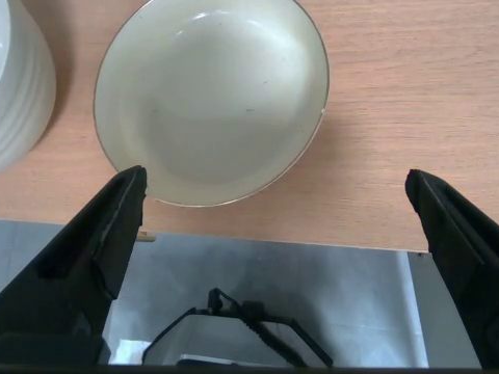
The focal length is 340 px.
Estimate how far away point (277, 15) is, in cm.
22.3
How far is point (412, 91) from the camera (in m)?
0.210
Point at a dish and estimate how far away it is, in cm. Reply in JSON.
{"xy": [213, 99], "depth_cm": 23.4}
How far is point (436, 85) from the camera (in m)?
0.209
